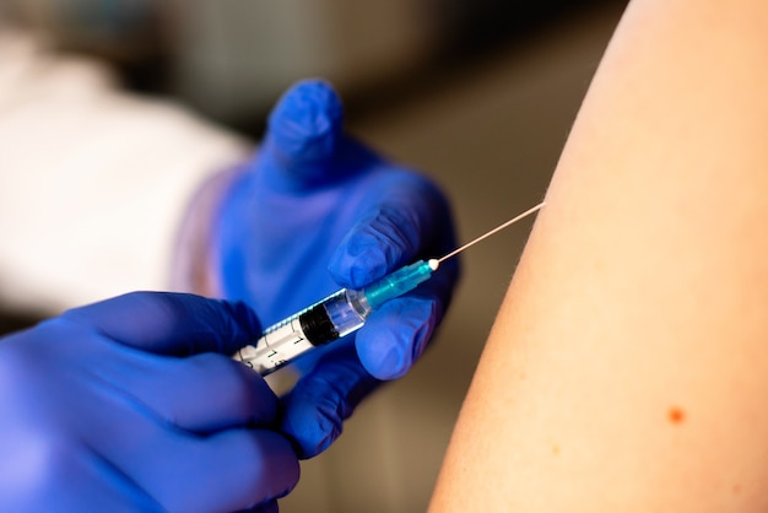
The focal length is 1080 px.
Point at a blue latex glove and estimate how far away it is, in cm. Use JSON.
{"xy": [326, 250], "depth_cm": 34.0}
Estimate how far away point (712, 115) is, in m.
0.231
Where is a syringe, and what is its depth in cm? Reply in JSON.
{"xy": [341, 311], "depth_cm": 27.4}
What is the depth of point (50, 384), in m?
0.247
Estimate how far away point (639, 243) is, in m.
0.234
